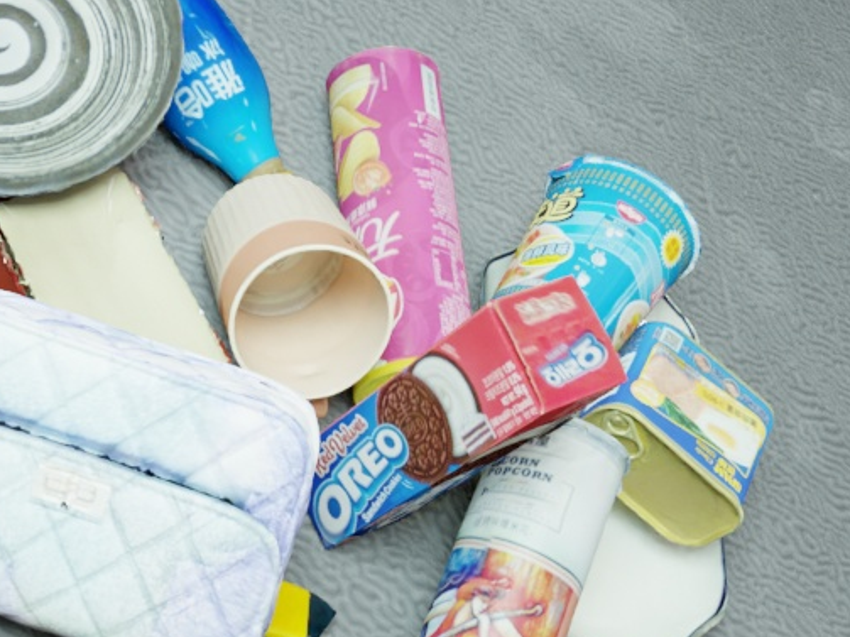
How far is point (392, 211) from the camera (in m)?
0.85
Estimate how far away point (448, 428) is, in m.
0.72
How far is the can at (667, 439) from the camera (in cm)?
86.7
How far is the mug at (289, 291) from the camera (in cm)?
80.4
